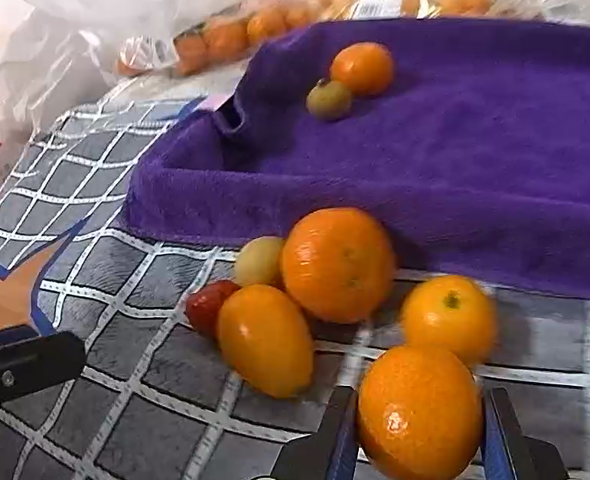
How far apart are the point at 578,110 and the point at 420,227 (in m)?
0.152

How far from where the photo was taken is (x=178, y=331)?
0.637 feet

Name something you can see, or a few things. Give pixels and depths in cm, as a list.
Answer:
- red fruit (210, 305): 17.9 cm
- purple towel (526, 159): 21.1 cm
- green fruit (329, 99): 27.2 cm
- yellow-green fruit (260, 260): 18.4 cm

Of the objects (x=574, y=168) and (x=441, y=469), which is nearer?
(x=441, y=469)

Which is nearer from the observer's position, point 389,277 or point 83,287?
point 389,277

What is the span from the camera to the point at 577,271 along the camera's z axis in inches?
5.64

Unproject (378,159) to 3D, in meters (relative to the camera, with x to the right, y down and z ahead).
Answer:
(0.042, -0.042, 0.239)

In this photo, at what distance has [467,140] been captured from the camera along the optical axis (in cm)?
23.3

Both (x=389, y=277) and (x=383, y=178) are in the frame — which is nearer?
(x=389, y=277)

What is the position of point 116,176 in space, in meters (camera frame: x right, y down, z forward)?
(-0.131, -0.046, 0.323)

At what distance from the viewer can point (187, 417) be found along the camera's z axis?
6.41 inches

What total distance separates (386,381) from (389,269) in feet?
0.204

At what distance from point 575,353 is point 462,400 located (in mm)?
68

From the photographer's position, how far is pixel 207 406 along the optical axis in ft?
0.540

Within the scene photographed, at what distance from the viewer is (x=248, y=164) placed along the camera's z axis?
0.264 meters

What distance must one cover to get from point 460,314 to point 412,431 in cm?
4.9

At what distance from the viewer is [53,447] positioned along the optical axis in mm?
165

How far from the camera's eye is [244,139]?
0.260 meters
